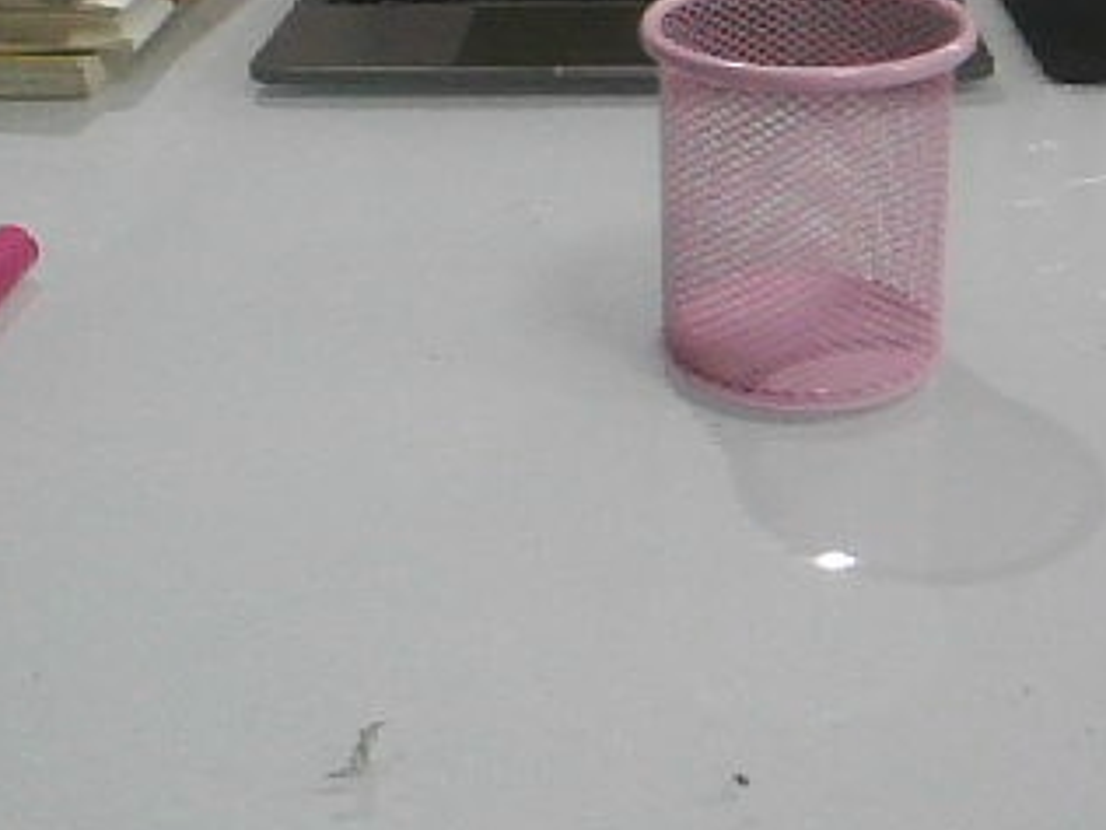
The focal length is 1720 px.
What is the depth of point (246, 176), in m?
0.629
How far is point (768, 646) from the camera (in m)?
0.378
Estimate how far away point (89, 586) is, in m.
0.399
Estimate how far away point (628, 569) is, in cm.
40.5
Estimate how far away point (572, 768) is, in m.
0.344
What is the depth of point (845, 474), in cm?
44.4
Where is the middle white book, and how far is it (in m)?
(124, 12), 0.705 m
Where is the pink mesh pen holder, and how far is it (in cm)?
(806, 117), 42.7 cm
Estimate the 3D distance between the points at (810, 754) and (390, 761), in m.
0.084
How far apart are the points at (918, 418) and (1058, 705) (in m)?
0.117
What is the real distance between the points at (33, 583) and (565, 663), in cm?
12.9
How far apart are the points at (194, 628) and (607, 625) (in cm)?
9.2
